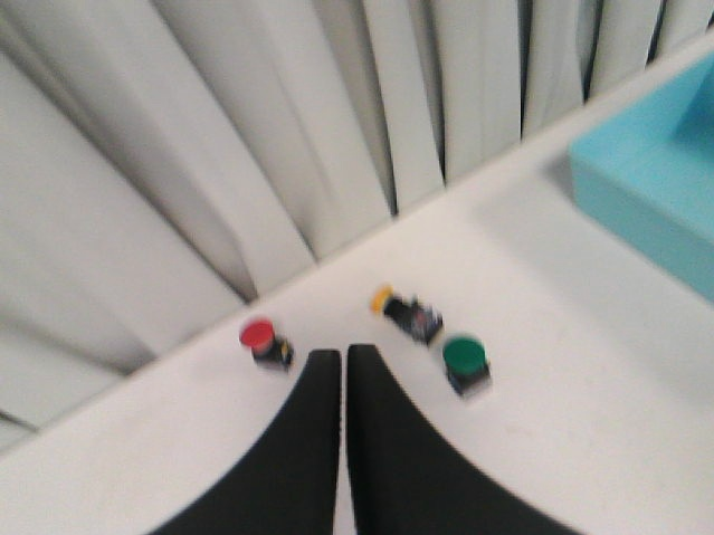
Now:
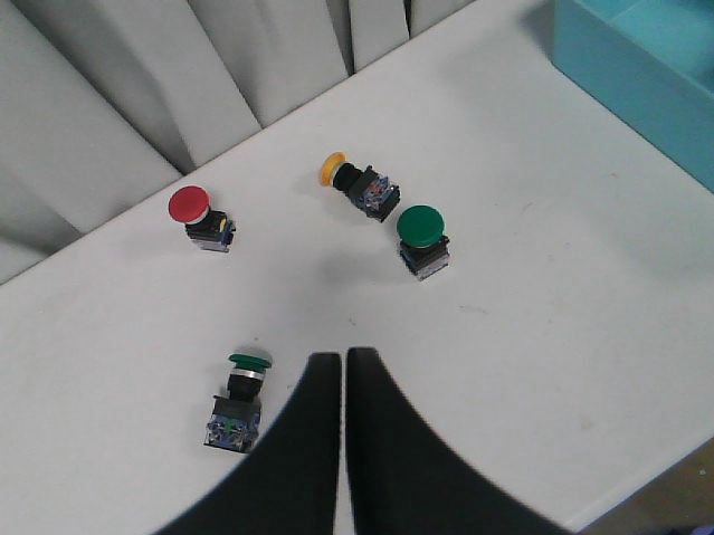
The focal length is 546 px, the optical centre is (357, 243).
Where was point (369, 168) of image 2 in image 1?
[414, 296]
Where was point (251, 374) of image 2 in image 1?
hidden
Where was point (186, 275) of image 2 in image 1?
[248, 396]
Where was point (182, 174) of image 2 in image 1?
[246, 302]
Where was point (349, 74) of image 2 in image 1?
[392, 213]
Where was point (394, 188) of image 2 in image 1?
[438, 315]
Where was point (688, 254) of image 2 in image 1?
out of view
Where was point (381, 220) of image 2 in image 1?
[427, 344]
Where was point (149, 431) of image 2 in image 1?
out of view
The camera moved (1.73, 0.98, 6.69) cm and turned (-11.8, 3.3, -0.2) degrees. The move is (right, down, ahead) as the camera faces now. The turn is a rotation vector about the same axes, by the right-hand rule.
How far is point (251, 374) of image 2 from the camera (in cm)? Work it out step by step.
Same point in image 1: hidden, so can't triangulate
Depth by eye ≈ 46.5 cm
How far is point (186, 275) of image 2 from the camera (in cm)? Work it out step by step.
Same point in image 1: (248, 396)
Lens distortion: small
With the camera's turn undone = (248, 396) rotated by (11.8, -3.3, 0.2) degrees = (219, 281)
Shift in x = 219 - 186 = 33 px
Pixels from centre = 219 - 357 = -138 px
Depth = (focal length * move right - pixels from centre * move ahead) / shift = (546 * 1.73 - (-138) * 6.69) / 33 = (944.58 - (-923.22)) / 33 = 1867.8 / 33 = 56.6 cm
